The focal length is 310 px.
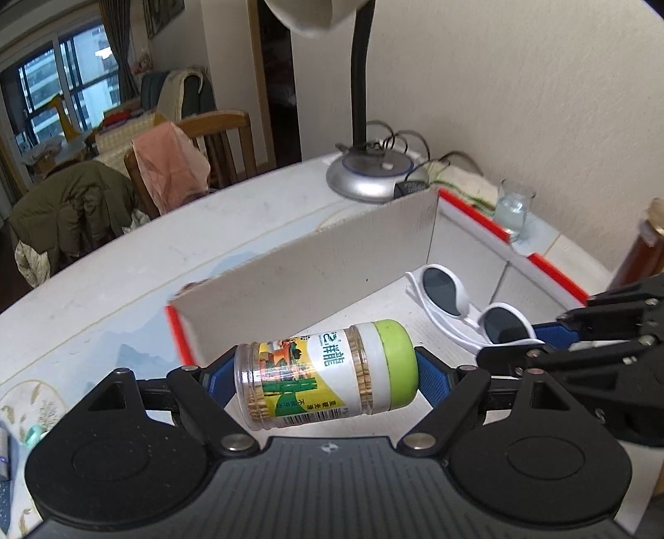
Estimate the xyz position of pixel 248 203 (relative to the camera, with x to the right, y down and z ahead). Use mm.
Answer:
(-132, -120, 494)

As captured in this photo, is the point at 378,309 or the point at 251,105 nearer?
the point at 378,309

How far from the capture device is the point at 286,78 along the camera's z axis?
2972 mm

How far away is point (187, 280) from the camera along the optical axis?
0.375 metres

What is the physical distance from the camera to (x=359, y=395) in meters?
0.118

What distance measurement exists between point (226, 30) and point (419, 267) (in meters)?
1.909

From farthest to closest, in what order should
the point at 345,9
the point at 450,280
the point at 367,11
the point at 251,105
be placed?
the point at 251,105 → the point at 367,11 → the point at 345,9 → the point at 450,280

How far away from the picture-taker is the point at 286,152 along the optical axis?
2.440 meters

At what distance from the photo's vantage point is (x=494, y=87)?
1.445 ft

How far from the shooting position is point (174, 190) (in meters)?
0.934

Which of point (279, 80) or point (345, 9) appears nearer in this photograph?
point (345, 9)

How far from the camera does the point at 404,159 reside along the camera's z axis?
514 mm

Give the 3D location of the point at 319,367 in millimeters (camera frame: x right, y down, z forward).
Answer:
(-4, 36, 120)

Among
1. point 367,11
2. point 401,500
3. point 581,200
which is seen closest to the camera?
point 401,500

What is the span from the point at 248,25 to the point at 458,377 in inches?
83.70

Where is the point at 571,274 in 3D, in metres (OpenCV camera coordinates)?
(0.349, -0.003, 0.347)

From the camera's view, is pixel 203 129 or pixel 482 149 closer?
pixel 482 149

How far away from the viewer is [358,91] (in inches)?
17.73

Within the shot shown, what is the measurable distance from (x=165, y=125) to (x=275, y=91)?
2626mm

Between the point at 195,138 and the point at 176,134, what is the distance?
8.1 centimetres

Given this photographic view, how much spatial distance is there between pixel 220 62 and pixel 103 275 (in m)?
1.721

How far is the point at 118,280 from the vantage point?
382mm

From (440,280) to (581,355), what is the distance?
0.366 ft
